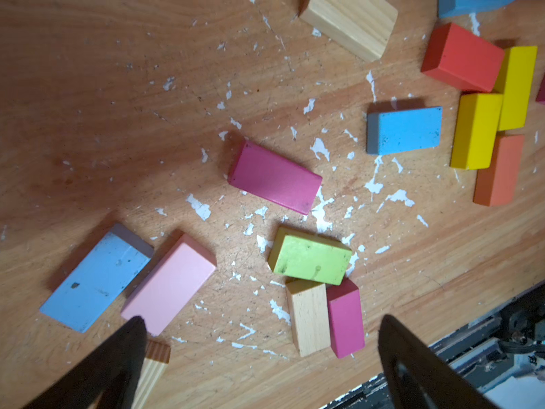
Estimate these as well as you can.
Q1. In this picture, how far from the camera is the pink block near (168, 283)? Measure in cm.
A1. About 14.6 cm from the camera.

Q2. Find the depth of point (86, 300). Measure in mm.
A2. Close to 133 mm.

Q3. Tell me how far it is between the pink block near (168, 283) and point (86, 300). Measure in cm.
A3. About 4.6 cm.

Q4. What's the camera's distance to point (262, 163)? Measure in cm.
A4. 14.6 cm, roughly.

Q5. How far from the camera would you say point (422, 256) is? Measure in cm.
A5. It's roughly 23.1 cm from the lens.

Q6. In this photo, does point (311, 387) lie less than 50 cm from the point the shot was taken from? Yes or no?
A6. yes

